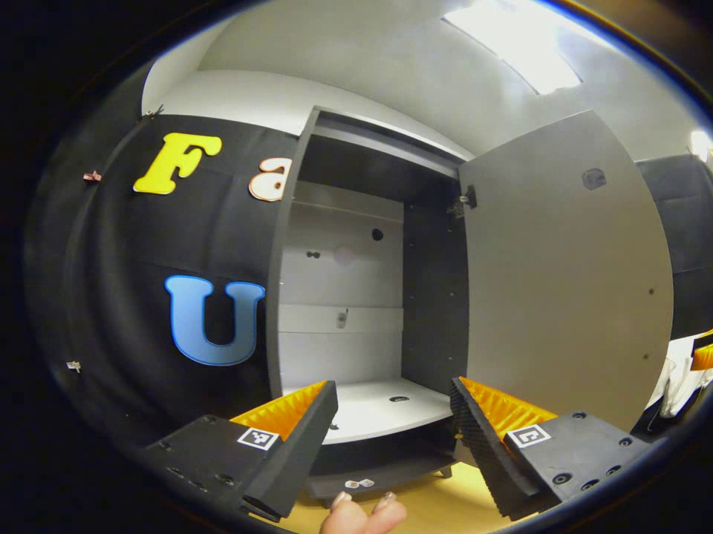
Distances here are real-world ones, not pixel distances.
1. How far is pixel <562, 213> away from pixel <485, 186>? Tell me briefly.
190 millimeters
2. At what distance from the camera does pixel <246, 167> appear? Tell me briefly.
Approximately 783 millimeters.
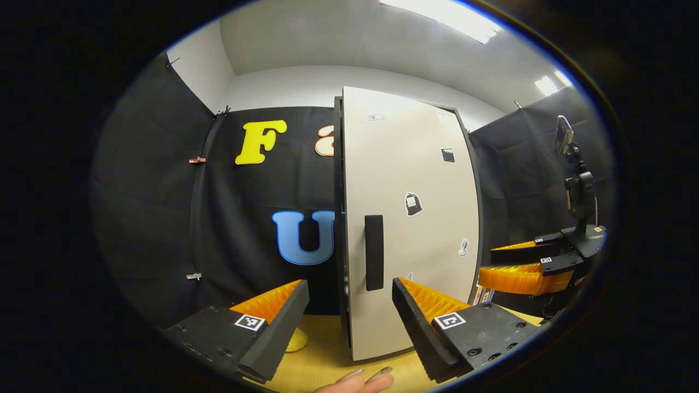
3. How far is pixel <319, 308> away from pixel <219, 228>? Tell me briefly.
726 millimeters
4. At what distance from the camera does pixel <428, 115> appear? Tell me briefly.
Approximately 393 millimeters.
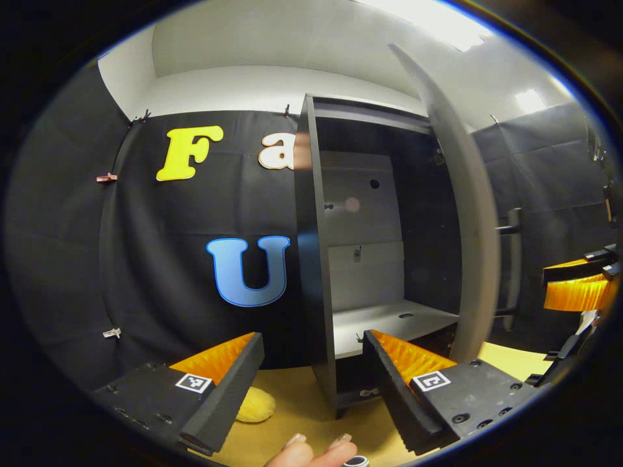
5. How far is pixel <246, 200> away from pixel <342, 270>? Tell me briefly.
484 millimeters
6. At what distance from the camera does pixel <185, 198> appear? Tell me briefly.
Approximately 721 millimeters.
